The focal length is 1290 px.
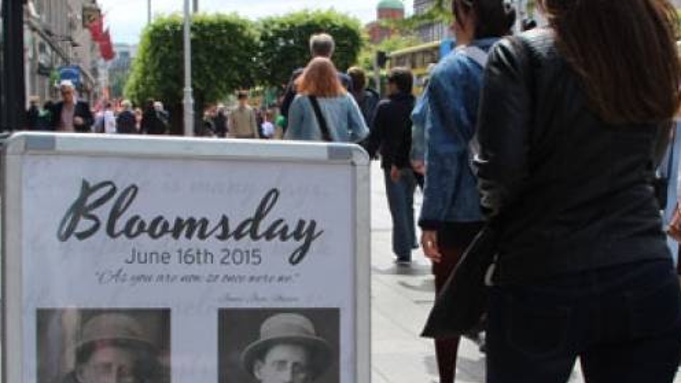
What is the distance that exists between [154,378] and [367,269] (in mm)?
490

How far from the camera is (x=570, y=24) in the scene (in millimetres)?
3202

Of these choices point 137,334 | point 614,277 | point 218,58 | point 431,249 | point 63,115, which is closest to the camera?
point 137,334

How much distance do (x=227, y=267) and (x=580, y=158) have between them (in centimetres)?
103

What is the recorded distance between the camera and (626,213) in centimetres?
317

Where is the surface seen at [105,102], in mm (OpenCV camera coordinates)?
(-6497, -2447, 36024)

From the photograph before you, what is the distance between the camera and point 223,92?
5047 centimetres

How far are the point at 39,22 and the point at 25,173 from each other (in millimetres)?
29161

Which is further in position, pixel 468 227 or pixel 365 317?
pixel 468 227

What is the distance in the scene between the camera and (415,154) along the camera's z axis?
781 centimetres

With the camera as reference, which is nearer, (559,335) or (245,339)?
(245,339)

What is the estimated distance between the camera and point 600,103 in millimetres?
3136

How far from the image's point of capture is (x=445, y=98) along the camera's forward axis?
558 centimetres

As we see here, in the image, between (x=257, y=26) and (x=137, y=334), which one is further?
(x=257, y=26)

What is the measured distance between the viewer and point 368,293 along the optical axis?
274 cm

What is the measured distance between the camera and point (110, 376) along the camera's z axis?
2.48m

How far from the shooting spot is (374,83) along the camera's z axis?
5278 centimetres

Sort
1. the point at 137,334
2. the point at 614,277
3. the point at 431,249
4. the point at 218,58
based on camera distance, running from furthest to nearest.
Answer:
the point at 218,58 → the point at 431,249 → the point at 614,277 → the point at 137,334

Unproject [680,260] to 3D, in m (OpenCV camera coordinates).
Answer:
(1.70, 0.34, 6.42)

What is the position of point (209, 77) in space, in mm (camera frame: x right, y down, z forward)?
(-4999, -4329, 49788)

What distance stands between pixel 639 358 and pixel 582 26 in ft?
2.71

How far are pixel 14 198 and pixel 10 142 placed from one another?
0.34ft

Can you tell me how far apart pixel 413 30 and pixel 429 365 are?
80.5 ft
